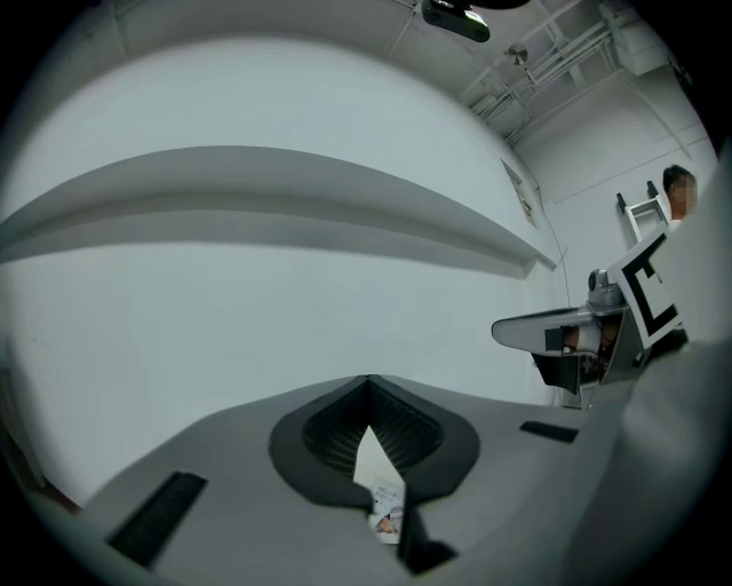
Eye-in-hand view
So which is further, pixel 397,274 or pixel 325,342? Tell me briefly.
Answer:
Pixel 397,274 sits farther back.
Give the depth of pixel 446,324 relative to the camera. In cm, please. Tell me briefly.
Answer:
Maybe 59.2 cm.
Compute the depth of pixel 442,147 in camera coordinates. In cm, please. Tell me briefly.
Answer:
Estimated at 54.6 cm.
Could you estimate how far pixel 475,318 is from the camera in cm? Tell me briefly.
Answer:
Pixel 475,318 sits about 66.3 cm away.
What's the distance between pixel 467,327 and pixel 256,191 in cm? Tell me briefly.
Answer:
The distance is about 87.8 cm.
Camera-wise, pixel 467,327 or pixel 256,191, which is closer? Tell me briefly.
Answer:
The nearer one is pixel 256,191.
